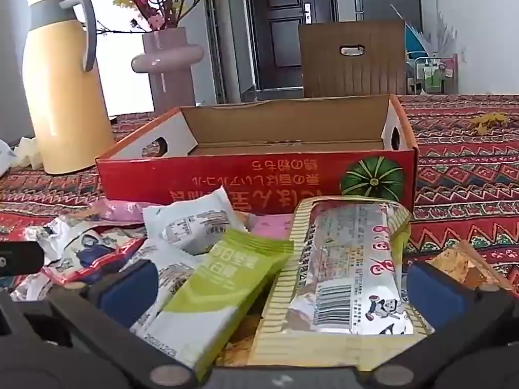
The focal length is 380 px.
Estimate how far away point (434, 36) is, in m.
2.451
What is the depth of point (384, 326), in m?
0.178
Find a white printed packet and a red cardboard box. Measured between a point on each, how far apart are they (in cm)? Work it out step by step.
White printed packet: at (190, 225), depth ≈ 27.5 cm
Red cardboard box: at (292, 161), depth ≈ 33.1 cm
Offset across the image ≈ 9.1 cm
Depth offset = 33.1 − 27.5 = 5.6 cm
Total distance = √(offset across the image² + depth offset²) = √(9.1² + 5.6²) = 10.7 cm
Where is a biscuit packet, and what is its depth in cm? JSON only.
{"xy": [193, 327], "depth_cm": 19.6}
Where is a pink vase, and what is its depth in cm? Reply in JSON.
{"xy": [167, 57], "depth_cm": 67.4}
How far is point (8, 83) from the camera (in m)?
3.124
